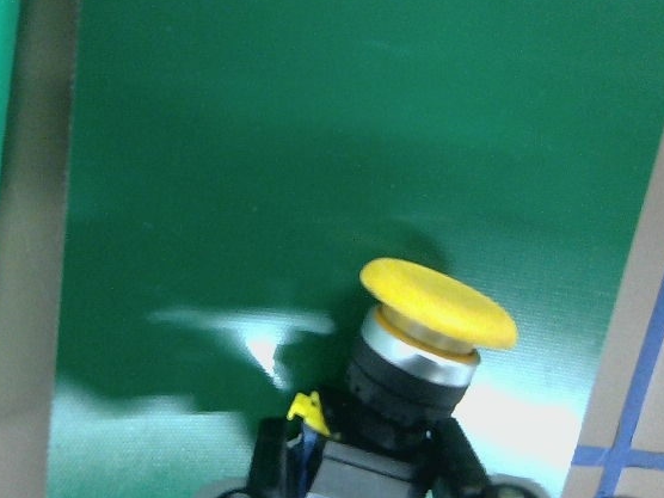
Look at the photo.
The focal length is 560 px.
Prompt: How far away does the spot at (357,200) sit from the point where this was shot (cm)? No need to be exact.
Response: Somewhere near 15 centimeters.

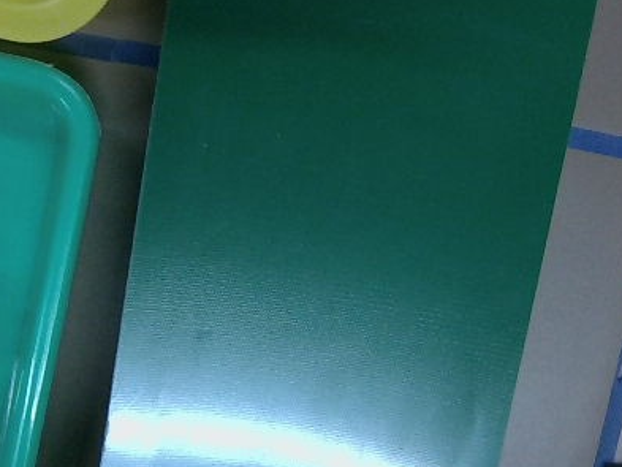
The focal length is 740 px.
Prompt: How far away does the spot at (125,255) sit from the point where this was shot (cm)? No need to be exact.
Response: Somewhere near 33 centimeters.

